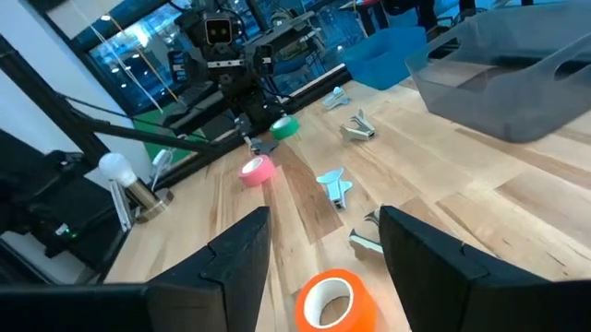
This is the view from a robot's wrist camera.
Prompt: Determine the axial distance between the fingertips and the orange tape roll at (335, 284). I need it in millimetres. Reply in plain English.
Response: The forward offset of the orange tape roll at (335, 284) from the gripper's fingertips along the gripper's pointing direction is 106 millimeters.

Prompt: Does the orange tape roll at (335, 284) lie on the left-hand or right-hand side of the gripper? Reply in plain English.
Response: From the hand's current position, the orange tape roll at (335, 284) is to the right.

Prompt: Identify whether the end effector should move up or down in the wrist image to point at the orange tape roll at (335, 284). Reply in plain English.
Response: Seen from the hand camera, aiming at the orange tape roll at (335, 284) calls for a shift down.

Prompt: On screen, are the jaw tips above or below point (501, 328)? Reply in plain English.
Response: In the photo, the jaw tips are above point (501, 328).

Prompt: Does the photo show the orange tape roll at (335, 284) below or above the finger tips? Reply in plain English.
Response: In the photo, the orange tape roll at (335, 284) is below the finger tips.

